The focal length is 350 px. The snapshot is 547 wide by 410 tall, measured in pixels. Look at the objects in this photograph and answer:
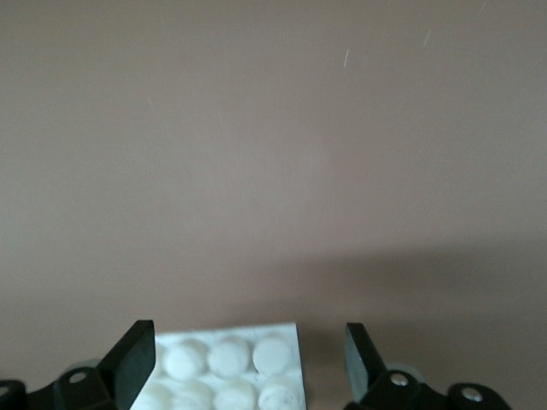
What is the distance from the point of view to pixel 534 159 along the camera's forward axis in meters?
0.235

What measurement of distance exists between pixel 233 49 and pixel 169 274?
0.595ft

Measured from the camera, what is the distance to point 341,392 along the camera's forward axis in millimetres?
244

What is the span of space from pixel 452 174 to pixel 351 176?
0.070 metres

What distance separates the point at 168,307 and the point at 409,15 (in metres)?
0.283

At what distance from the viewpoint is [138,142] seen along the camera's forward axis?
27.6cm

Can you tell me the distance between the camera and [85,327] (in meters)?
0.273

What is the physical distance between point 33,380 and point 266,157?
0.848ft

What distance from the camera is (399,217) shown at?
245mm

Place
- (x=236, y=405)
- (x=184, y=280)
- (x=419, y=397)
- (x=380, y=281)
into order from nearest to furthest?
(x=419, y=397), (x=236, y=405), (x=380, y=281), (x=184, y=280)

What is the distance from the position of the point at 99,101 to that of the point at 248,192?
0.146 meters

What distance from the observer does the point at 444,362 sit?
23.6cm

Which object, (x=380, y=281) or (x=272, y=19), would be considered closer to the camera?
(x=380, y=281)

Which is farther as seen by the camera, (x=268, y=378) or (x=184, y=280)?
(x=184, y=280)

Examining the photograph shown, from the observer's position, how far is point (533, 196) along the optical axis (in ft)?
0.767

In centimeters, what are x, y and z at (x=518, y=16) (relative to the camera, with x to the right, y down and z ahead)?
(17.3, -13.3, 24.1)

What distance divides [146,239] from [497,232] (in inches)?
10.10

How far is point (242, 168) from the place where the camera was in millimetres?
262

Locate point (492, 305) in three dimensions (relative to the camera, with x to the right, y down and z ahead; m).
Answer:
(0.150, 0.069, 0.233)

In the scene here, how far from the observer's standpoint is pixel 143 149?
0.901 ft

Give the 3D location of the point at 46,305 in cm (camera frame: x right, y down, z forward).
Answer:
(-18.4, 8.1, 27.9)

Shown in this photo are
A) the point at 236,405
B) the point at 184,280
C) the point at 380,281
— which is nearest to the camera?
the point at 236,405

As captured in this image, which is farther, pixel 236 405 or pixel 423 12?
pixel 423 12
